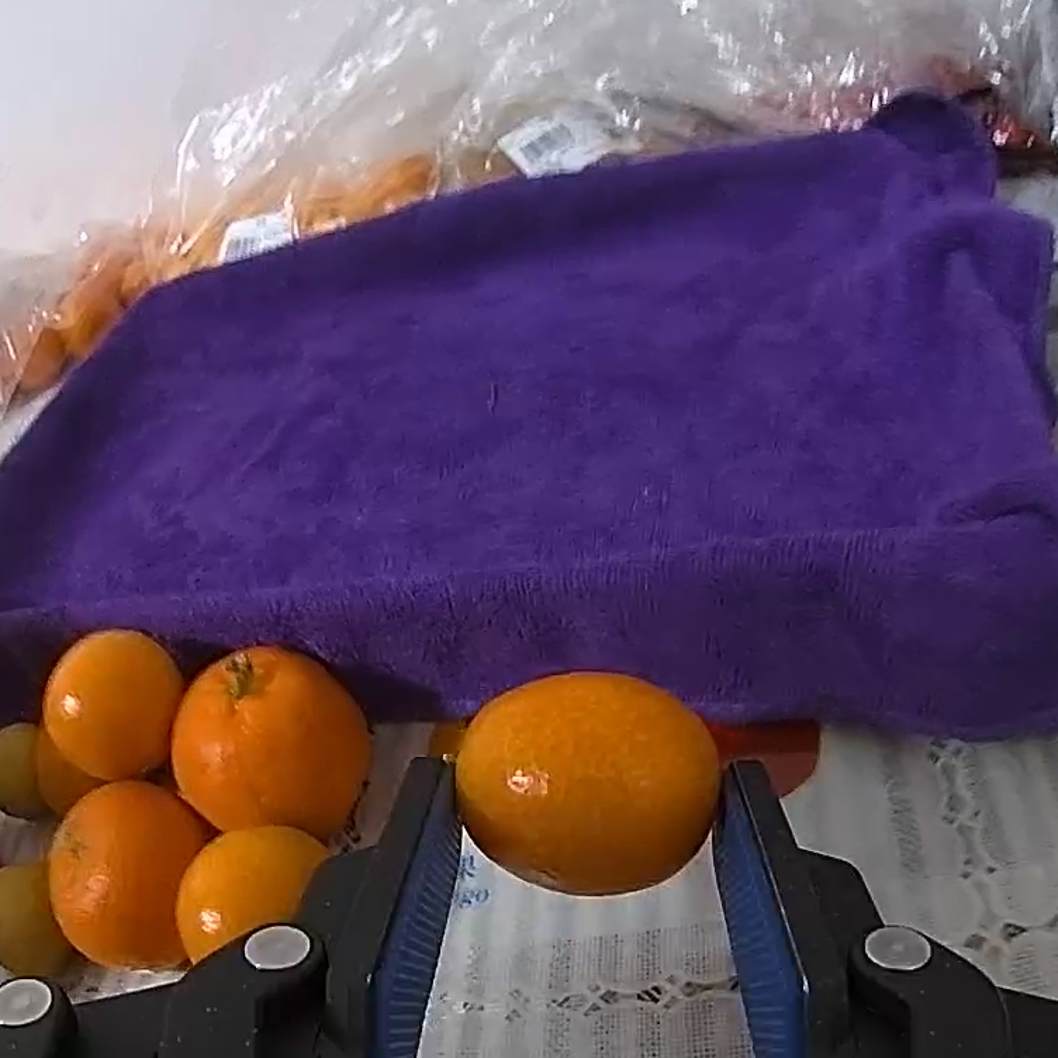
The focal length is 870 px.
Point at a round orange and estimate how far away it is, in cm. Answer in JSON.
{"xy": [269, 746], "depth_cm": 15.6}
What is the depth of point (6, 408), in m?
0.38
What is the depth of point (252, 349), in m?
0.34
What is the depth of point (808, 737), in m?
0.16
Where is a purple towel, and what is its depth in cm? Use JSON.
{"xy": [706, 422], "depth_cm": 23.0}
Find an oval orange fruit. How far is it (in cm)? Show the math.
Location: (581, 777)
Opposite edges: (456, 783), (718, 783)
Size in the image = 718 - 456 = 262 px
True size ≈ 3.5 cm
Distance = focal length × true size / size in the image = 870 × 3.5 / 262 = 11.6 cm
